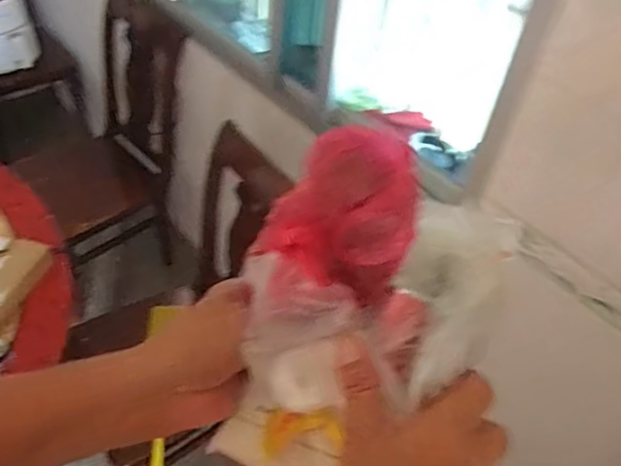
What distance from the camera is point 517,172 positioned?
1.011m

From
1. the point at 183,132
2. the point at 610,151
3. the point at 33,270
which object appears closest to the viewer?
the point at 610,151

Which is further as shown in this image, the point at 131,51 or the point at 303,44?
the point at 131,51

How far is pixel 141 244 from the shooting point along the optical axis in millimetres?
1967

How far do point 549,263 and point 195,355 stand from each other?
85.1cm

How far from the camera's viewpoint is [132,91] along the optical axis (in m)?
1.949

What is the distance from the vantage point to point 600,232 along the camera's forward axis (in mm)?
953

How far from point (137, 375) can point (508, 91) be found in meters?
0.851

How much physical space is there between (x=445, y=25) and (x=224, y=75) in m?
0.621

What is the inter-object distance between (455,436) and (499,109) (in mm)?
828

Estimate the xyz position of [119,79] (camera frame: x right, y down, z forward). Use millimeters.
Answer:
(-661, -529, 1979)

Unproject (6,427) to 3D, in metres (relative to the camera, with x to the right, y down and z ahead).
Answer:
(-0.164, 0.105, 0.309)

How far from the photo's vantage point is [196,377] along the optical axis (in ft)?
1.022

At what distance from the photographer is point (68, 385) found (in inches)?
12.34

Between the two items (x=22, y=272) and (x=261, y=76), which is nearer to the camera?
(x=22, y=272)

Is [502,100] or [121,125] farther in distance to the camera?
[121,125]

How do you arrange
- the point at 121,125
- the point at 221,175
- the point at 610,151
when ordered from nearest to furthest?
the point at 610,151 < the point at 221,175 < the point at 121,125

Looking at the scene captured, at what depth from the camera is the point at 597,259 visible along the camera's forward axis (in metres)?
0.969

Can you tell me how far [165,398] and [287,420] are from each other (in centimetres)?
7.0

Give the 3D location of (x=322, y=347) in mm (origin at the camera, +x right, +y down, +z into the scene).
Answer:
(6, 60, 304)

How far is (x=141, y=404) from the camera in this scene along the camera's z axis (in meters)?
0.310

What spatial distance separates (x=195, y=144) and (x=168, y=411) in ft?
5.141

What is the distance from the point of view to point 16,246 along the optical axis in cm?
117.9
